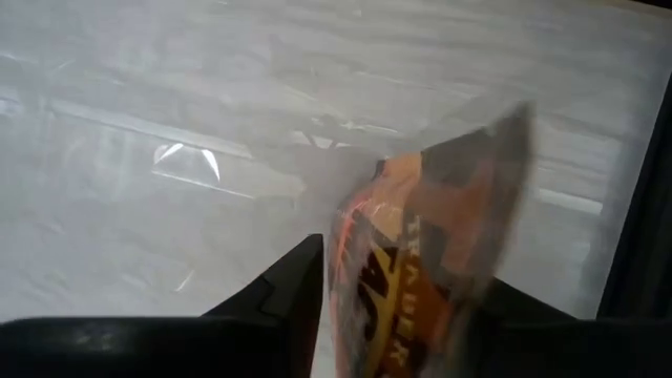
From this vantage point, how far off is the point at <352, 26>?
6.3 in
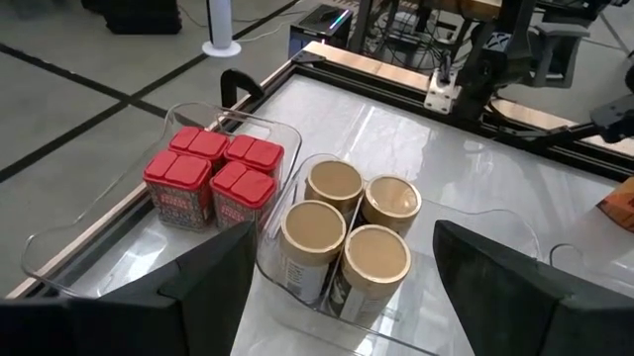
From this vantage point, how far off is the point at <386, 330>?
13.6 in
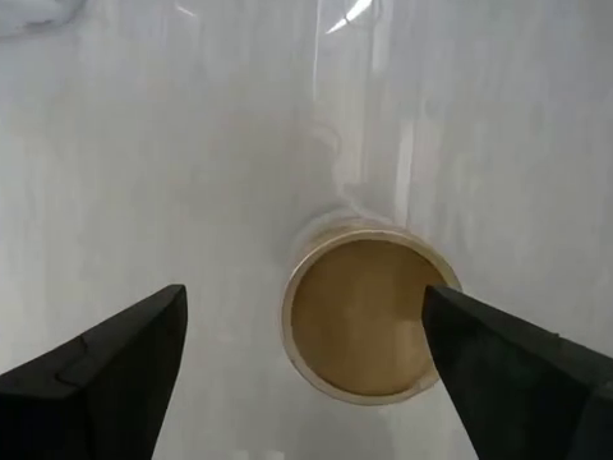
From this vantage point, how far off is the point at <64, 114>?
9.0 in
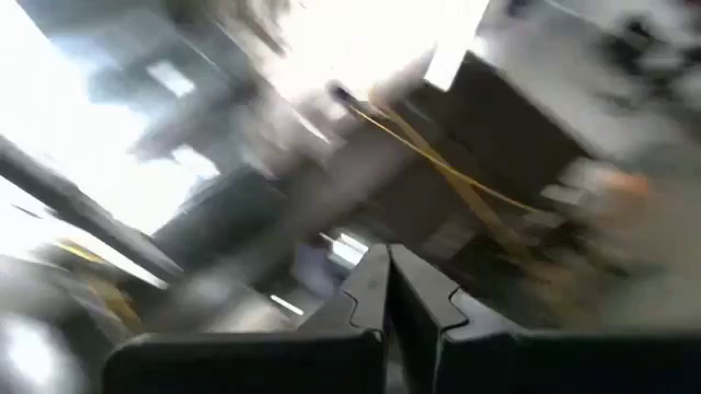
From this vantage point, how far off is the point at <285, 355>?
1.4 in
